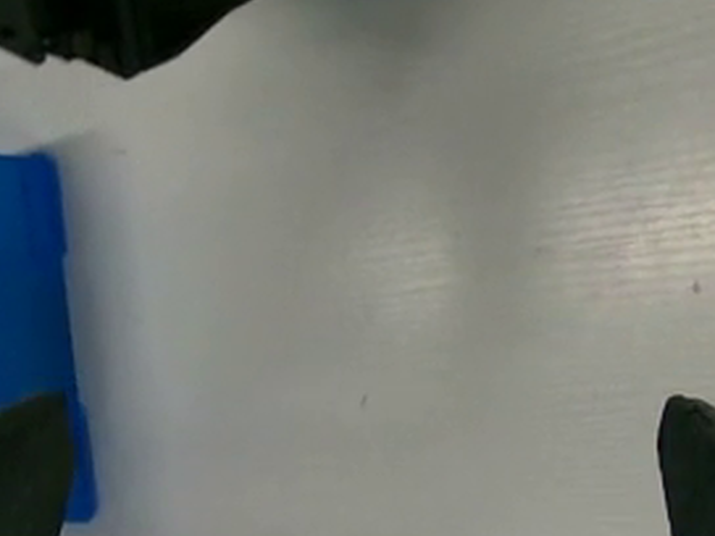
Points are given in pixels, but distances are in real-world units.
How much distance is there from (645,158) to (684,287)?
0.152ft

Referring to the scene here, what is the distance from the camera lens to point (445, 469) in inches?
15.89

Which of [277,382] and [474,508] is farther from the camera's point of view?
[277,382]

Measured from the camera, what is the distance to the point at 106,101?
50.8cm

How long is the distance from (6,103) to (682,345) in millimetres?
377

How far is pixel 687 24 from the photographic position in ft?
1.12

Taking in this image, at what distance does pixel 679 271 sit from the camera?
1.138 ft

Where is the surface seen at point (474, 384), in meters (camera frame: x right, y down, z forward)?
(0.045, 0.045, 0.395)

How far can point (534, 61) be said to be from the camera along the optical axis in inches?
14.80

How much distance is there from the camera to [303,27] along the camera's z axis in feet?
1.43

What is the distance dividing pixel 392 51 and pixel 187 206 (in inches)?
5.05

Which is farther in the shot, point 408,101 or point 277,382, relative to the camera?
point 277,382

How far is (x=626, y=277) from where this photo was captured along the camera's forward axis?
1.174 feet

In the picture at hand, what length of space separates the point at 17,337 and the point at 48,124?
11.3 centimetres

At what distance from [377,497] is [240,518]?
78 millimetres

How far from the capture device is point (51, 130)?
0.53 metres

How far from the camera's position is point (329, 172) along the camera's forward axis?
43.1 cm

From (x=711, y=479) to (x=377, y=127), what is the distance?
30.8 cm

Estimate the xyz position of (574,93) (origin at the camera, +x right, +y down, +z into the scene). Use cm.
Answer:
(7.8, -6.2, 36.7)

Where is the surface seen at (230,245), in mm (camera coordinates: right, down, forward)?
(-57, -10, 465)

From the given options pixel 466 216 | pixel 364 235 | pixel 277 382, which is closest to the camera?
pixel 466 216

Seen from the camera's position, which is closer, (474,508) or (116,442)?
(474,508)

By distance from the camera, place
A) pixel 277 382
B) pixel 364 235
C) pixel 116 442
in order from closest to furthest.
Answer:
pixel 364 235, pixel 277 382, pixel 116 442
